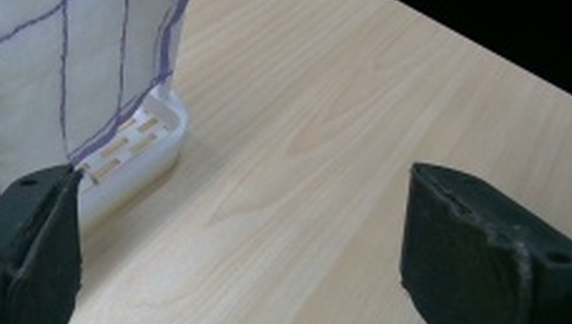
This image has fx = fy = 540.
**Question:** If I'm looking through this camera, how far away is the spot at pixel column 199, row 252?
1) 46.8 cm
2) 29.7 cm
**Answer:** 2

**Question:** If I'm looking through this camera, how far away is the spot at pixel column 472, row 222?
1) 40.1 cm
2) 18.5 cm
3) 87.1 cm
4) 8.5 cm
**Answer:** 4

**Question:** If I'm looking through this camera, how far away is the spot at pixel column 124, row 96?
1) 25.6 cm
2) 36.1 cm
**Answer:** 1

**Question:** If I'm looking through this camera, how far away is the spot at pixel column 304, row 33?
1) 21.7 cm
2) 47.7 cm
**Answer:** 2

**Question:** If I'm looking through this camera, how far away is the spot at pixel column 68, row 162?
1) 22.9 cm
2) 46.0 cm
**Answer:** 1

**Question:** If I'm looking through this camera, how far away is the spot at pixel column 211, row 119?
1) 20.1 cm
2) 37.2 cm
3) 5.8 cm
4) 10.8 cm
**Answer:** 2

